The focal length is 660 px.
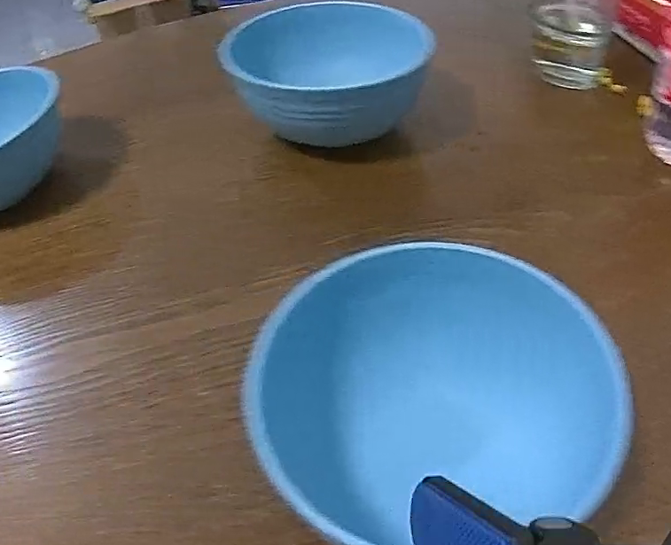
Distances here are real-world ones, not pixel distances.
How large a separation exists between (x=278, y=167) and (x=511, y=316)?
229 mm

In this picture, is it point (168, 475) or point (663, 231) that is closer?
point (168, 475)

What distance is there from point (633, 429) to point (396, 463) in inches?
5.02

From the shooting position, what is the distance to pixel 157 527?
0.910ft

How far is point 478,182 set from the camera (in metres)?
0.449

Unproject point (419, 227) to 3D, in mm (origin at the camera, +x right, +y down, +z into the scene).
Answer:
(54, -29, 417)

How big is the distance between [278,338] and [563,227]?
234 mm

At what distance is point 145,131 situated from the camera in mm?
516

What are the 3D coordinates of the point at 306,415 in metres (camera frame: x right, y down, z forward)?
(-0.012, 0.060, 0.273)

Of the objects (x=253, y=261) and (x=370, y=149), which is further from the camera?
(x=370, y=149)

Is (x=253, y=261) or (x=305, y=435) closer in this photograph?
(x=305, y=435)

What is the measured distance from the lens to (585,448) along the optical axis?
0.248 metres

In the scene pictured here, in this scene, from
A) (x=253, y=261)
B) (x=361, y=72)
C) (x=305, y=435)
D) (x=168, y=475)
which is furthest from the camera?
(x=361, y=72)

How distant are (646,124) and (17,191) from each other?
0.495m

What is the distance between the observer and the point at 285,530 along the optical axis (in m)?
0.277

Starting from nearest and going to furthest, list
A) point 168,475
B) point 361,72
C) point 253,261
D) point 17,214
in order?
1. point 168,475
2. point 253,261
3. point 17,214
4. point 361,72

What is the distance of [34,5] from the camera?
9.620 ft

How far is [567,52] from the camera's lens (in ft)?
1.711

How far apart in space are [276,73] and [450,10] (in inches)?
10.28

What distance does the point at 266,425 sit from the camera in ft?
0.771

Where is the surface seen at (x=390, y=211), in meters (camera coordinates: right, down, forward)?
(0.036, -0.040, 0.429)

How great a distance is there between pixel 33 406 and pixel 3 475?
4.5 centimetres

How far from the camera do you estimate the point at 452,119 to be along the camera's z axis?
50.7cm
